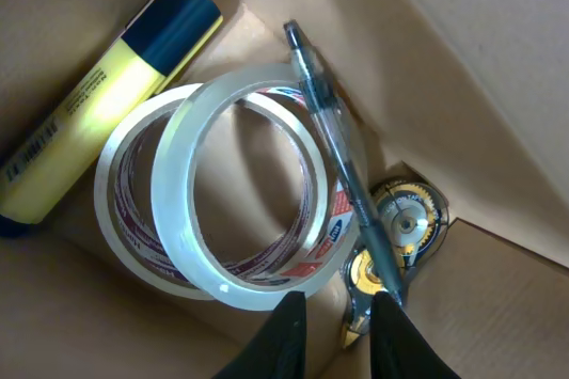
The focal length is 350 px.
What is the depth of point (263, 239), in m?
0.173
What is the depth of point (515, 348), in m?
0.130
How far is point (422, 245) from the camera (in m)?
0.188
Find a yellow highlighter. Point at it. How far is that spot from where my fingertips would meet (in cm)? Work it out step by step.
Where the fingertips would meet: at (332, 310), depth ≈ 9.5 cm
Yellow highlighter: at (170, 30), depth ≈ 12.6 cm
Forward = object depth - fingertip depth = 12.6 - 9.5 = 3.1 cm
Right of the fingertips ≈ -6.0 cm
Down from the fingertips ≈ -9.1 cm
Distance = sqrt(forward^2 + right^2 + down^2) = sqrt(3.1^2 + (-6.0)^2 + (-9.1)^2) = 11.3 cm
